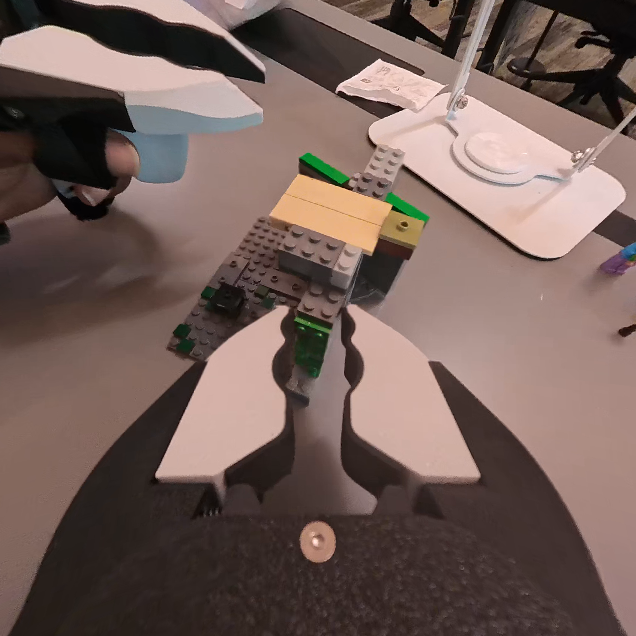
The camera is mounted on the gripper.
Estimate depth: point [591, 482]. Tell me briefly.
=> 17 centimetres.
In this picture, how far from the camera is point [427, 234]? Tell me briefly.
=> I'd say 26 centimetres.
The paper leaflet at [390, 82] and point [29, 277]: which is further from the camera? Tell me briefly.
=> The paper leaflet at [390, 82] is the more distant one.
Which has the larger distance to the camera, point [359, 343] or point [164, 132]? Tell me briefly.
=> point [164, 132]
Say the depth of point [4, 80]. Tell me briefly.
=> Depth: 11 centimetres.
